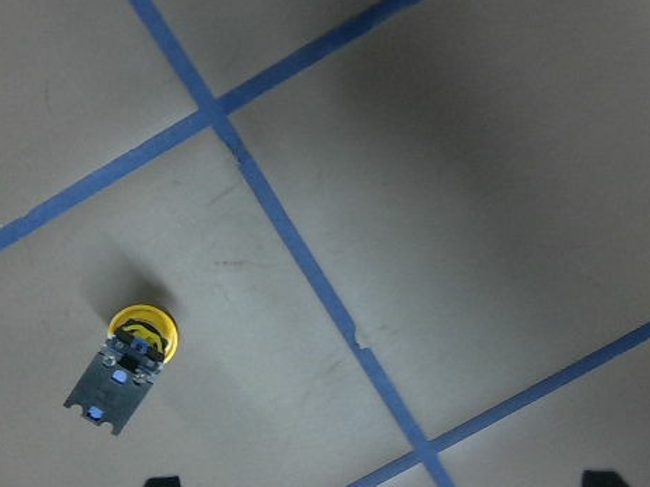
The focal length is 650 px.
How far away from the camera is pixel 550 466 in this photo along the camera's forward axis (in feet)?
1.268

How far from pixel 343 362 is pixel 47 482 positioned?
18.1 cm

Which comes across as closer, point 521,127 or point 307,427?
point 521,127

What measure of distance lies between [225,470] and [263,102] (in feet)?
0.682

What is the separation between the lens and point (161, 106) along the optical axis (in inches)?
13.03

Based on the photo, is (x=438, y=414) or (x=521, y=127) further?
(x=438, y=414)

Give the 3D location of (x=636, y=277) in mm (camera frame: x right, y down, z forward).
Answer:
(176, 19, 367)

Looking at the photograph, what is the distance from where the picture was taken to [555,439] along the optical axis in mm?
383

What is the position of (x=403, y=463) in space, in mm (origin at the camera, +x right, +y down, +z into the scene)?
(46, 129, 380)

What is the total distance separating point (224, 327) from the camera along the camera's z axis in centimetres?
35.6

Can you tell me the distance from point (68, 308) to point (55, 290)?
0.038ft

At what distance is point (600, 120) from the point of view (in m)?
0.348

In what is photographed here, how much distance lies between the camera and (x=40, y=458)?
364 mm

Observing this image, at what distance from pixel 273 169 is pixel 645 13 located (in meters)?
0.209

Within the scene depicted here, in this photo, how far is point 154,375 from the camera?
0.346m

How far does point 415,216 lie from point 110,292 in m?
0.168

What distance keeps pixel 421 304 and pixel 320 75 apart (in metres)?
0.135

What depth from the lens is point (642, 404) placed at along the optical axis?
1.255 feet

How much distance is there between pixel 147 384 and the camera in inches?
13.41

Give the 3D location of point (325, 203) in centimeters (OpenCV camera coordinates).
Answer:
(0.0, -2.1, 34.7)

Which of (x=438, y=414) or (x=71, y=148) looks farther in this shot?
(x=438, y=414)
